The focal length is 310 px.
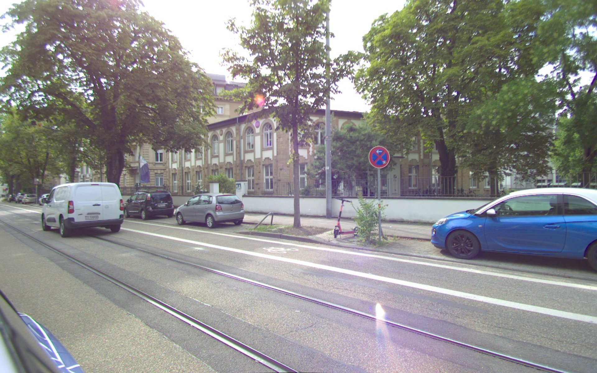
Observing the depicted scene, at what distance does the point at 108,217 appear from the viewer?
9.83 meters

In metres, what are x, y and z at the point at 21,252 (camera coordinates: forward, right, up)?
(7.97, -6.99, -1.68)

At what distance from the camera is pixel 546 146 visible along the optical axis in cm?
1574

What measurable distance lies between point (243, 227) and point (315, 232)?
3945 millimetres

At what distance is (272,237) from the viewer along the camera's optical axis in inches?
405

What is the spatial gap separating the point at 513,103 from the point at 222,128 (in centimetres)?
2395

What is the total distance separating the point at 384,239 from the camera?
8.82m

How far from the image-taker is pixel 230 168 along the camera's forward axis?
99.1 feet

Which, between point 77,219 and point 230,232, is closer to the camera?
point 77,219

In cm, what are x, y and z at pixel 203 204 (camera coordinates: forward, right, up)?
(1362, -398, -84)

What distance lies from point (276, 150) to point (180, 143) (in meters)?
8.47

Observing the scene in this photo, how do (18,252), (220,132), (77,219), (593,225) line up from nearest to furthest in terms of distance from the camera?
(593,225)
(18,252)
(77,219)
(220,132)

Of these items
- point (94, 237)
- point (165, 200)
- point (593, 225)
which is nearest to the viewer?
point (593, 225)

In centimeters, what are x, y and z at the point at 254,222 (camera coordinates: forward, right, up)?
(1454, -186, -166)

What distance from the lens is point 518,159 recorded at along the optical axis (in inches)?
627

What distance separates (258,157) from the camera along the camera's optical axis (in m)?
27.4

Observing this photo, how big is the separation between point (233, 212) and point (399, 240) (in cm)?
707

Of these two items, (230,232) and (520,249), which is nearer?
(520,249)

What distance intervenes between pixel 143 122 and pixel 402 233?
54.4 feet

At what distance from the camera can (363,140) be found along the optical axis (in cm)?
1994

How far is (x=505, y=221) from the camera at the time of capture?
20.3 feet

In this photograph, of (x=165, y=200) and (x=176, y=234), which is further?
(x=165, y=200)

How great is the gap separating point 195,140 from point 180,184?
18.7m
